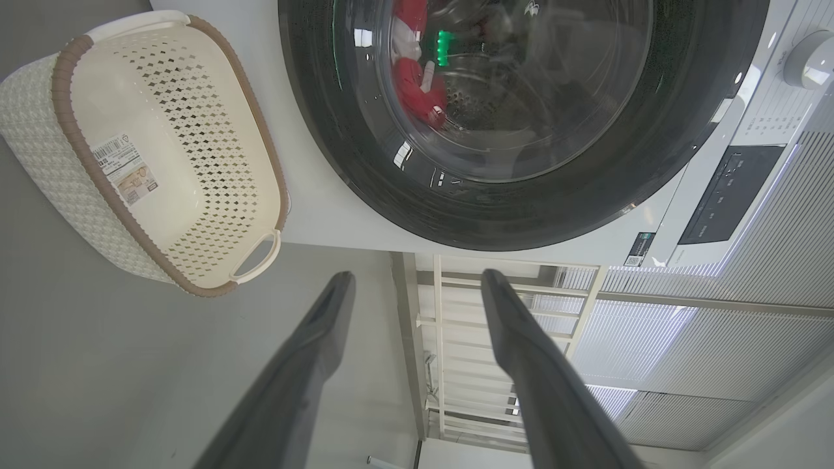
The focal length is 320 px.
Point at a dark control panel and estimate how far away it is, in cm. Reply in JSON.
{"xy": [730, 193], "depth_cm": 40.7}
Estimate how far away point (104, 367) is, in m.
0.388
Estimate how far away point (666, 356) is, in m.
1.863
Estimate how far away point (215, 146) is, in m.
0.476
